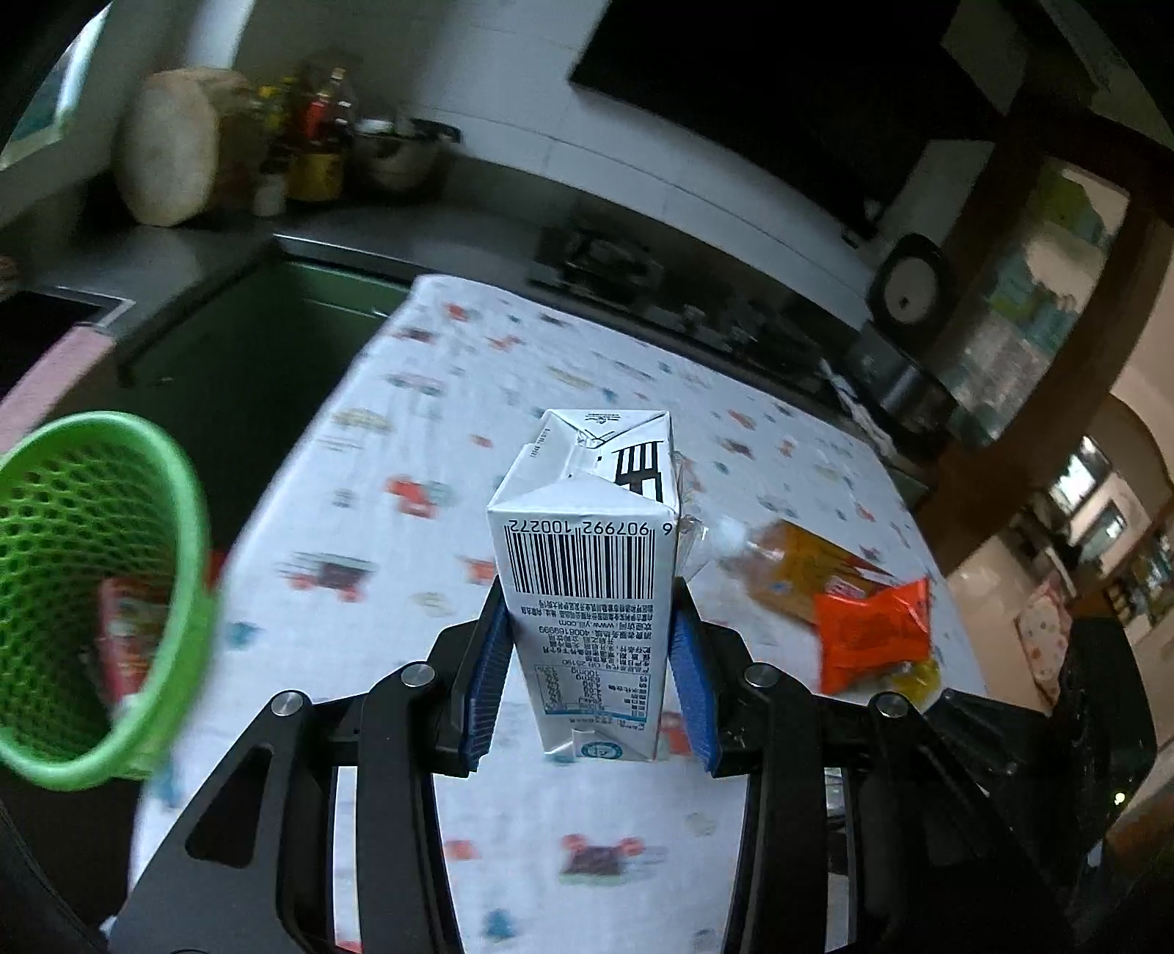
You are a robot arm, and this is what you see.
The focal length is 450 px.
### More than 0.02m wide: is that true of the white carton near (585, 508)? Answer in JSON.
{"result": true}

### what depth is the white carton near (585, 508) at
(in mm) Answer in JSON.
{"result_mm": 92}

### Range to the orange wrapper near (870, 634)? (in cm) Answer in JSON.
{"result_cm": 26.7}

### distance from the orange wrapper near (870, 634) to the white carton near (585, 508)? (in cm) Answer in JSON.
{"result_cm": 28.8}

